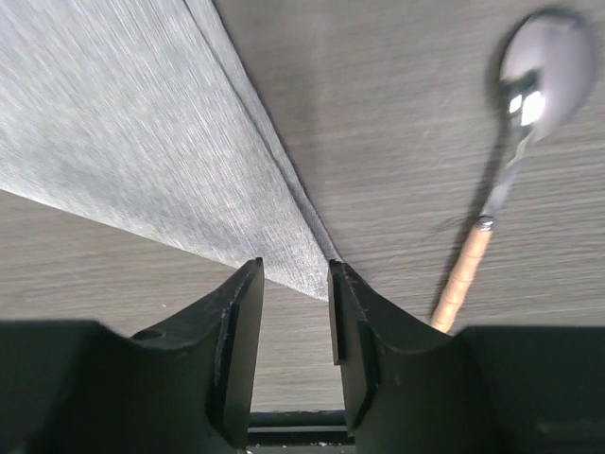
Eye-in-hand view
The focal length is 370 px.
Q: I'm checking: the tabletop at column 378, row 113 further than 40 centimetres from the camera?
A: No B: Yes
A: A
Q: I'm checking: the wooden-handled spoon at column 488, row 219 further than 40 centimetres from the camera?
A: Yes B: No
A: B
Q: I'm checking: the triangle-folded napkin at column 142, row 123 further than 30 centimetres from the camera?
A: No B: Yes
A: A
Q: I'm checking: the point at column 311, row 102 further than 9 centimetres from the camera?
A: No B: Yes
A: B
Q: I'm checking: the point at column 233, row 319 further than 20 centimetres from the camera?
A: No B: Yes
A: A
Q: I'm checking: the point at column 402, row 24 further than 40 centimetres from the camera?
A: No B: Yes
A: A
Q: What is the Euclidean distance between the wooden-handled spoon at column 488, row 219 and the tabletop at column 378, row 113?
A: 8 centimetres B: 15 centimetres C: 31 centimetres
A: A
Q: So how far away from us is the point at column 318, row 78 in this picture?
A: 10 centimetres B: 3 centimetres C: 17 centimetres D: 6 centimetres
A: C
